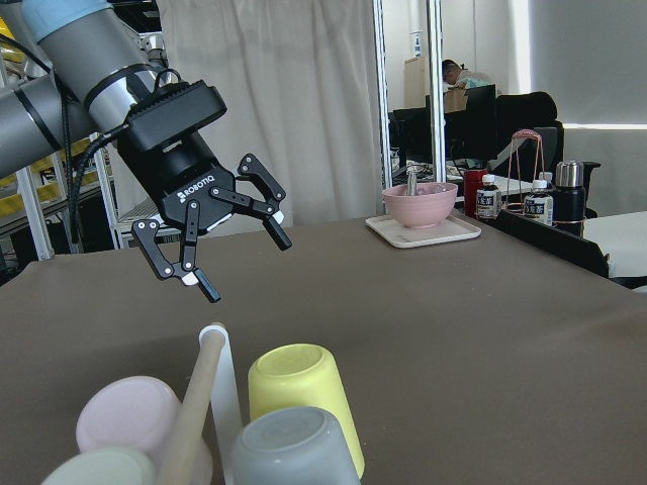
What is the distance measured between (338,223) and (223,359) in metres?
1.069

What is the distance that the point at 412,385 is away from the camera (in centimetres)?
54.4

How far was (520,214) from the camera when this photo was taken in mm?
1091

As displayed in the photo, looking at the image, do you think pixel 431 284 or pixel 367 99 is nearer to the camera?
pixel 431 284

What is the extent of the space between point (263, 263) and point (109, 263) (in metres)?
0.444

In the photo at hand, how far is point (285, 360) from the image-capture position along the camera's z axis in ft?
1.016

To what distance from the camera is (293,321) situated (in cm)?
75.0

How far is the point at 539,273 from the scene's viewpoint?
841mm

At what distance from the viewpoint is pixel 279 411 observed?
26.0cm

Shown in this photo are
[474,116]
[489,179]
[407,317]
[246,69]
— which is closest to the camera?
[407,317]

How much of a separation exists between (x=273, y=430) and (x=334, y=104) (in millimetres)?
1790

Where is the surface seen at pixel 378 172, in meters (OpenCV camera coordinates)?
(0.230, -0.294, 1.998)

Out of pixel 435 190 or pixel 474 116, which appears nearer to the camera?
pixel 435 190

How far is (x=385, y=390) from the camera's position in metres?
0.541

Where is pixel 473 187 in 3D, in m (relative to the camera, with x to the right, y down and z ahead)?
(0.414, -0.149, 1.299)

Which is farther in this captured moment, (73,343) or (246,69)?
(246,69)

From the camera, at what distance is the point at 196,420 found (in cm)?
23.5

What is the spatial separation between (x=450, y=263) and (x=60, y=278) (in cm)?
91.4

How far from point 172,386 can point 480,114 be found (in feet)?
6.208

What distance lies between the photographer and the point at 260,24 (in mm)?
1810

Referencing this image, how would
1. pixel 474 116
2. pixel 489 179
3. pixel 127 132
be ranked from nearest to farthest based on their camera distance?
1. pixel 127 132
2. pixel 489 179
3. pixel 474 116

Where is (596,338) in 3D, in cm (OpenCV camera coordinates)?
(35.0, 12.6, 60.0)

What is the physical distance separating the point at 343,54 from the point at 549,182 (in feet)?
3.438
